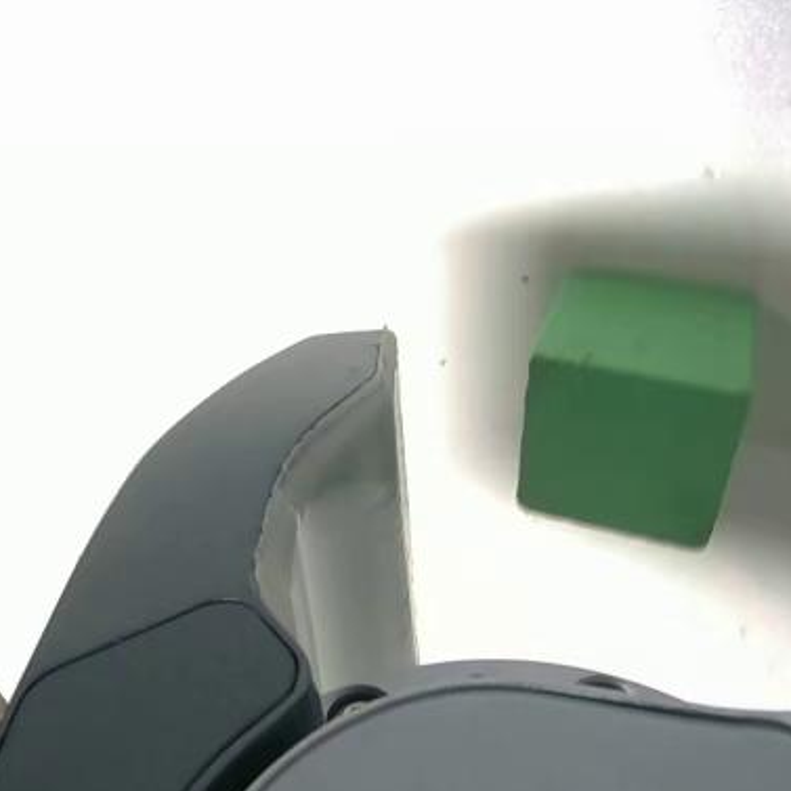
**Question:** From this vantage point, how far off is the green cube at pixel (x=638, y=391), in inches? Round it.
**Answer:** 6 in.

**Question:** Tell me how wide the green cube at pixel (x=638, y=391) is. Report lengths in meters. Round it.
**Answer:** 0.04 m.

